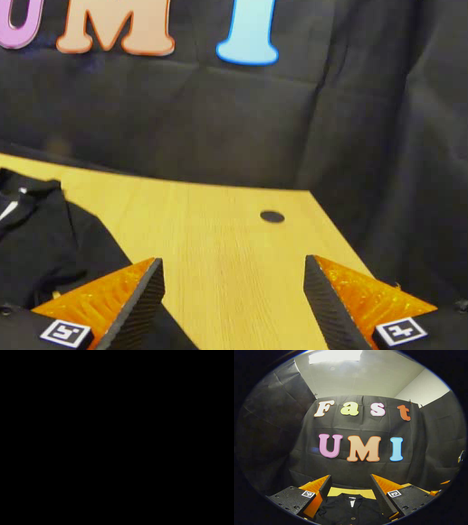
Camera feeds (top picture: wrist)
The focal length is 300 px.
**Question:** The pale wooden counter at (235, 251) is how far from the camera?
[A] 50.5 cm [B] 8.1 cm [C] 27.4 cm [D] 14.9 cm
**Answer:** [A]

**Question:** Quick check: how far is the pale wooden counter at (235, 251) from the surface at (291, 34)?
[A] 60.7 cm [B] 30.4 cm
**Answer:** [A]

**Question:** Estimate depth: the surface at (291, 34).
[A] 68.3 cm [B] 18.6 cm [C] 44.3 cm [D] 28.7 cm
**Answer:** [A]

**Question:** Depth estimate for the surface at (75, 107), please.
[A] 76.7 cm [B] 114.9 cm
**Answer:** [A]

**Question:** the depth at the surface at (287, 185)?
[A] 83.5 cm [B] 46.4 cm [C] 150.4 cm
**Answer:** [A]

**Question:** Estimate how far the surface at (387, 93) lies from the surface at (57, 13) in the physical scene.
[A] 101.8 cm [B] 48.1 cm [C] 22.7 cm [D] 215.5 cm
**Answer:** [A]

